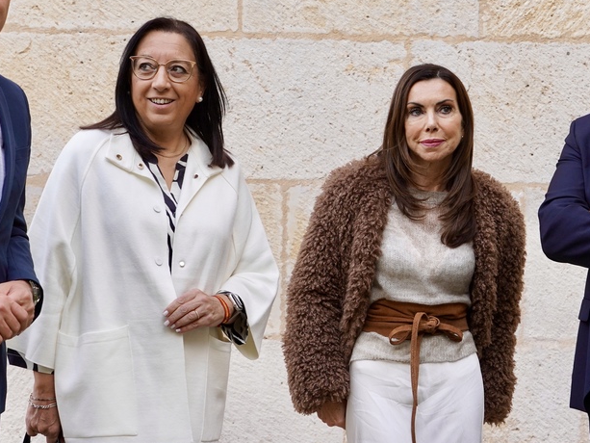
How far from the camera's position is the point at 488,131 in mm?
4593

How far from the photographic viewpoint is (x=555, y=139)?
4.57 metres

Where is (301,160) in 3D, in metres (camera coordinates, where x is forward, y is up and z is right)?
(4.62, 0.25, 0.03)

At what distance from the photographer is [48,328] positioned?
3.20m

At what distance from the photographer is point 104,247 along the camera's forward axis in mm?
3248

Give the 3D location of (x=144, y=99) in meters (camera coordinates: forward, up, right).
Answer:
(3.35, 0.35, -0.43)

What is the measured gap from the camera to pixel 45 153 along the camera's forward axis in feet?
15.3

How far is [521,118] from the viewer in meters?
4.58

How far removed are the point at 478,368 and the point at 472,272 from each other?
287 mm

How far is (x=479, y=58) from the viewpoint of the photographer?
15.0 ft

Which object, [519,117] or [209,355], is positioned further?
[519,117]

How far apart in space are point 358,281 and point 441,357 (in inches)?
13.0

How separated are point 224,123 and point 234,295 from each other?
1.43 m

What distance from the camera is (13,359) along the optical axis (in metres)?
3.30

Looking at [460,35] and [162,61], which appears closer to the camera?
[162,61]

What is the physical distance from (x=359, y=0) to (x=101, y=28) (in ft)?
3.41

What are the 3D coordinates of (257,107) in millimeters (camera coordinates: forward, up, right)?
(4622, 459, -151)

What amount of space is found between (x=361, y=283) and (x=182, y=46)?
87cm

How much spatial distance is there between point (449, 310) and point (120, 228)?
3.22 ft

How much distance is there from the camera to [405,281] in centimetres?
338
